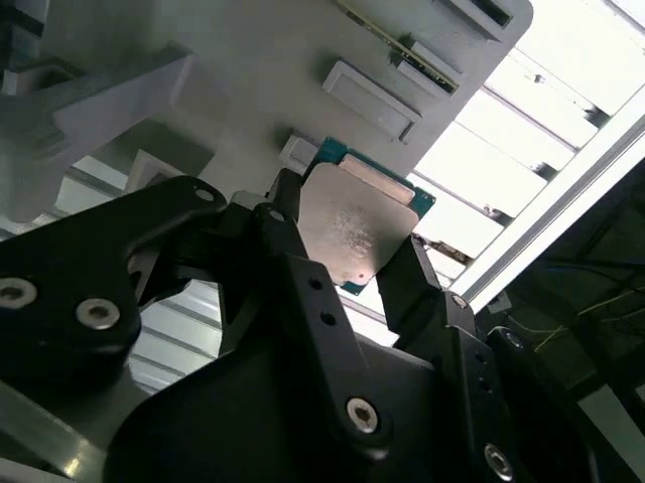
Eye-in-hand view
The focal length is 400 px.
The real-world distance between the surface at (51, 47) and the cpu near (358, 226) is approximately 0.209 metres.
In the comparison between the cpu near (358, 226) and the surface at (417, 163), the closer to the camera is the cpu near (358, 226).
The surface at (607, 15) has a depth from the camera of 0.207 metres.
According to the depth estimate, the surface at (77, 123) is 0.128 metres from the camera.
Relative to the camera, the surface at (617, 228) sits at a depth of 1.128 metres.
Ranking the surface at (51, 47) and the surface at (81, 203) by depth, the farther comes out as the surface at (81, 203).
